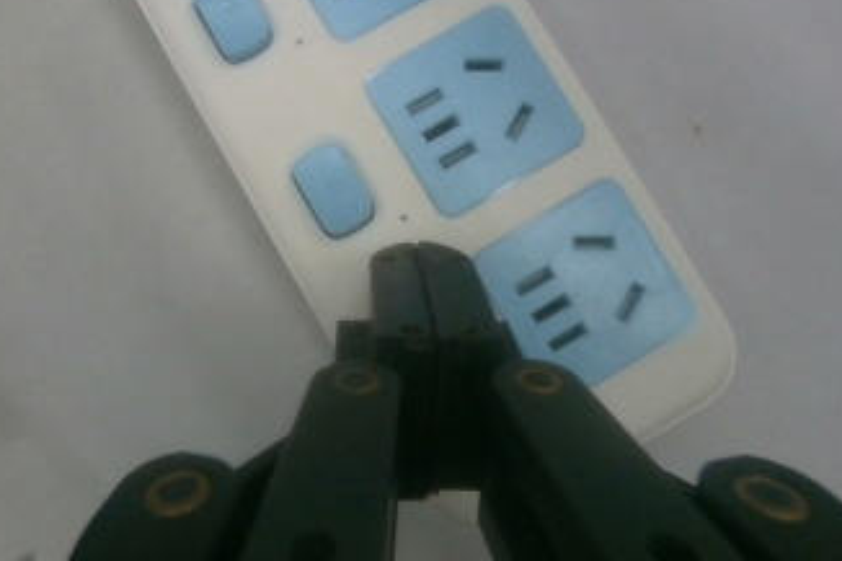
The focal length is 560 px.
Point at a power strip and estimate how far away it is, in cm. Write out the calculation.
Pixel: (406, 125)
Edges: (282, 250), (569, 71)
Apparent size = √((569 − 282)² + (250 − 71)²) = 338 px
Actual size ≈ 6.9 cm
Depth = focal length × actual size / apparent size = 560 × 6.9 / 338 = 11.4 cm
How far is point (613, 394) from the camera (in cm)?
11.1
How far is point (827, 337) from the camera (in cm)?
14.3
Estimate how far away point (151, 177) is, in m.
0.14
